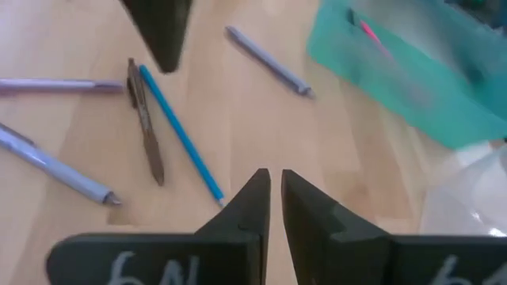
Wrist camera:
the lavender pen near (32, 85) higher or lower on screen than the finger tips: higher
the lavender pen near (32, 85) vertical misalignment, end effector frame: up 0.9 inches
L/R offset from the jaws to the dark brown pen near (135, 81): left 5.1 inches
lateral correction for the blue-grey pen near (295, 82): right
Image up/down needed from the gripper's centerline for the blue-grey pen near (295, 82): up
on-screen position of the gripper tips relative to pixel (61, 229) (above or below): above
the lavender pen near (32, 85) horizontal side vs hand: left
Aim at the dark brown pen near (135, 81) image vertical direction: up
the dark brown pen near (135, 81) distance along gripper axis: 6.5 inches
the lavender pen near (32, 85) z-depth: 8.9 inches
